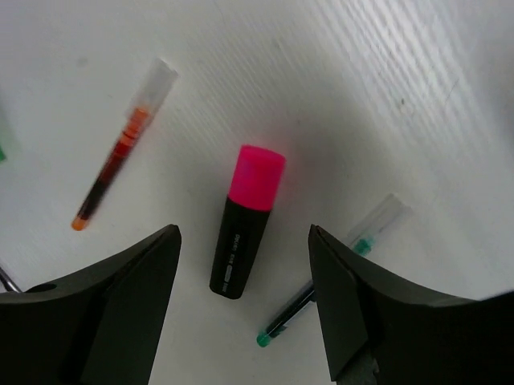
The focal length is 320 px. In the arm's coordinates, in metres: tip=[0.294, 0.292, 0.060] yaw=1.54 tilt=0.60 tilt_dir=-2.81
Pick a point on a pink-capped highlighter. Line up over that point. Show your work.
Pink-capped highlighter: pixel (245, 232)
Going straight down, the gripper lands at: (260, 208)
Gap right in the picture ≈ -0.009 m
Gap up in the picture ≈ -0.016 m
Picture right, in the arm's axes = (cos(yaw), sin(yaw)) = (cos(1.54), sin(1.54)) = (0.031, 1.000)
Picture up, in the arm's axes = (-sin(yaw), cos(yaw)) = (-1.000, 0.031)
Move = gap right × picture right + gap up × picture up = -0.009 × (0.031, 1.000) + (-0.016) × (-1.000, 0.031) = (0.016, -0.009) m
Goal = tip + move = (0.294, 0.292) + (0.016, -0.009) = (0.310, 0.283) m
Length of the move = √(0.016² + (-0.009)²) = 0.018 m
Already lined up (within 0.02 m)? 0.018 < 0.02, so yes
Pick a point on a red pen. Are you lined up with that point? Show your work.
Red pen: pixel (117, 160)
Going straight down, the gripper lands at: (260, 208)
Gap right in the picture ≈ -0.097 m
Gap up in the picture ≈ 0.020 m
Picture right, in the arm's axes = (cos(yaw), sin(yaw)) = (cos(1.54), sin(1.54)) = (0.031, 1.000)
Picture up, in the arm's axes = (-sin(yaw), cos(yaw)) = (-1.000, 0.031)
Move = gap right × picture right + gap up × picture up = -0.097 × (0.031, 1.000) + 0.020 × (-1.000, 0.031) = (-0.023, -0.096) m
Goal = tip + move = (0.294, 0.292) + (-0.023, -0.096) = (0.271, 0.196) m
Length of the move = √((-0.023)² + (-0.096)²) = 0.099 m
Lined up (within 0.02 m)? 0.099 ≥ 0.02, so no
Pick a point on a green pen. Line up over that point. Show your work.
Green pen: pixel (299, 305)
Going straight down, the gripper lands at: (260, 208)
Gap right in the picture ≈ 0.025 m
Gap up in the picture ≈ -0.070 m
Picture right, in the arm's axes = (cos(yaw), sin(yaw)) = (cos(1.54), sin(1.54)) = (0.031, 1.000)
Picture up, in the arm's axes = (-sin(yaw), cos(yaw)) = (-1.000, 0.031)
Move = gap right × picture right + gap up × picture up = 0.025 × (0.031, 1.000) + (-0.070) × (-1.000, 0.031) = (0.071, 0.023) m
Goal = tip + move = (0.294, 0.292) + (0.071, 0.023) = (0.365, 0.315) m
Length of the move = √(0.071² + 0.023²) = 0.075 m
Already lined up (within 0.02 m)? 0.075 ≥ 0.02, so no
